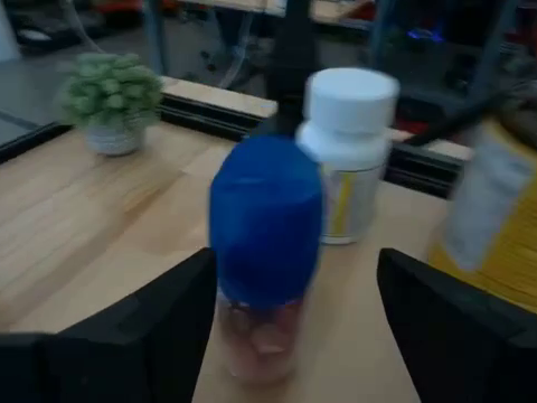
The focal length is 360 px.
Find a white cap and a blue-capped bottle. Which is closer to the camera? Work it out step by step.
White cap: pixel (352, 95), depth ≈ 17.5 cm
Blue-capped bottle: pixel (265, 188), depth ≈ 11.4 cm
Comparison: 11.4 < 17.5
Answer: blue-capped bottle
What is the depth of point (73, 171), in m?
0.546
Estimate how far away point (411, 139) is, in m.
0.501
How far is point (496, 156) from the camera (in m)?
0.146
